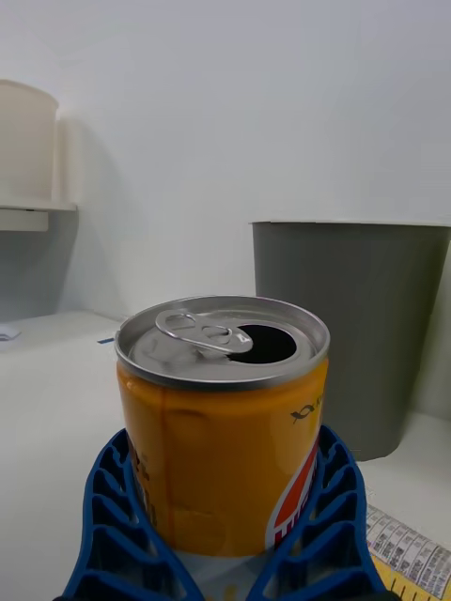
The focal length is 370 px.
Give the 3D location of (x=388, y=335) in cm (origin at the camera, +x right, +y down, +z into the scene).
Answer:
(14.5, 3.0, 32.3)

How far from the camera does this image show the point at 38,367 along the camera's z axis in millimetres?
565

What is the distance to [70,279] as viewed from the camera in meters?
0.902

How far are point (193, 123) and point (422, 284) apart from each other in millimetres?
463

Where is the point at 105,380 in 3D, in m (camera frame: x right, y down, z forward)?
(-0.168, 0.113, 0.523)

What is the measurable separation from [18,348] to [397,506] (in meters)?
0.618

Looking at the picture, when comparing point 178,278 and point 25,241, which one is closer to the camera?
point 178,278

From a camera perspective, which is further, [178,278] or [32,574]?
[178,278]

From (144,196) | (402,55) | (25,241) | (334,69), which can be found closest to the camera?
(402,55)

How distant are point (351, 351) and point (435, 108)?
29.1 centimetres

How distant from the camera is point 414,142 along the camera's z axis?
41.6cm

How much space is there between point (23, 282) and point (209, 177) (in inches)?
27.50

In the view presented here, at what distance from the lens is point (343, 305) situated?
1.038 feet

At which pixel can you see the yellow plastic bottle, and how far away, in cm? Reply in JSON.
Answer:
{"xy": [413, 554], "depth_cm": 18.1}

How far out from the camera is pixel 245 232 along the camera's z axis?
58.3 centimetres

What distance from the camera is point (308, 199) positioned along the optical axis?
0.507m

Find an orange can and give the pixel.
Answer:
[225, 432]

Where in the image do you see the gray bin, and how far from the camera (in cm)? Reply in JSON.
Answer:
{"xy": [352, 329], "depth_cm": 32.1}

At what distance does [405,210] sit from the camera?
432 mm

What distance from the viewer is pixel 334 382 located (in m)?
0.340
